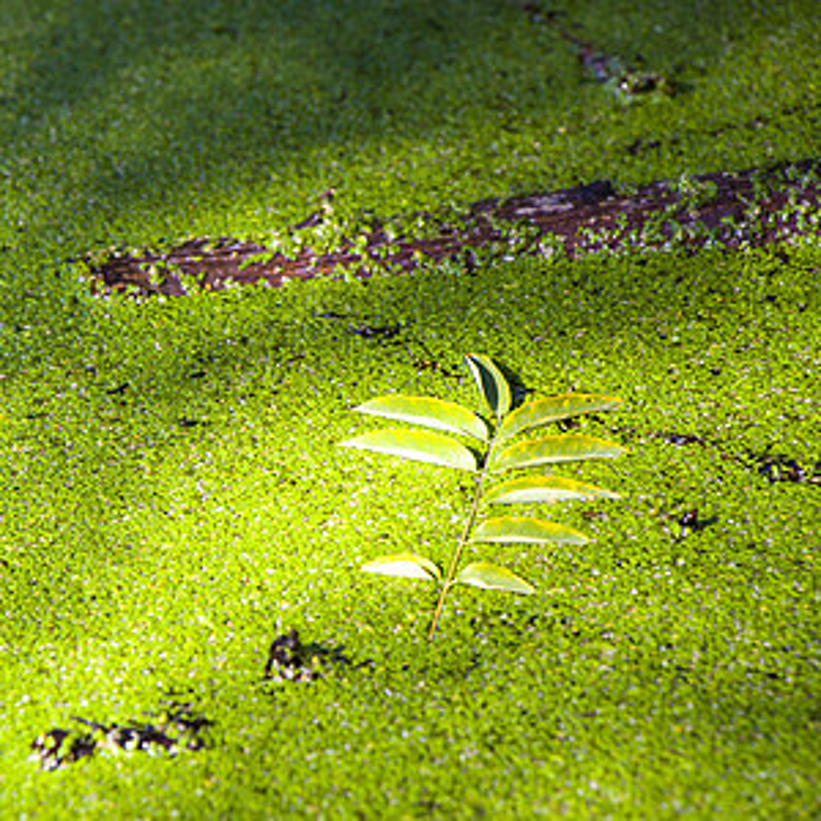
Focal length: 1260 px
Input: How far does the leaf stem seen at (463, 537) lie from the point of view of this shot? I need it in millimetres. Leave out the unit.
Output: 668
